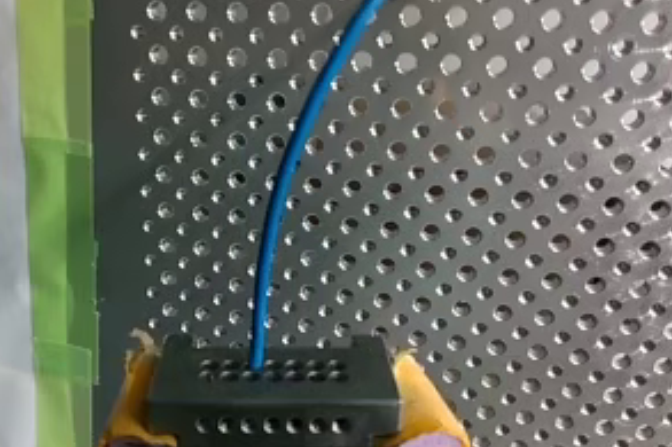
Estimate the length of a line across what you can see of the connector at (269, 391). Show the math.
True span ≈ 4.3 cm
Opposite edges: (152, 391), (395, 391)
Apparent span = 395 - 152 = 243 px
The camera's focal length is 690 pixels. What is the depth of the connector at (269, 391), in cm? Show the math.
Depth = focal length · true span / apparent span = 690 · 4.3 / 243 = 12.2 cm
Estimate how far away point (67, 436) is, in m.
0.45
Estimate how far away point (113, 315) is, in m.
0.41
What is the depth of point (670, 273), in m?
0.33
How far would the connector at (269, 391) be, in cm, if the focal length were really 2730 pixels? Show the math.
Depth = focal length · true span / apparent span = 2730 · 4.3 / 243 = 48.3 cm
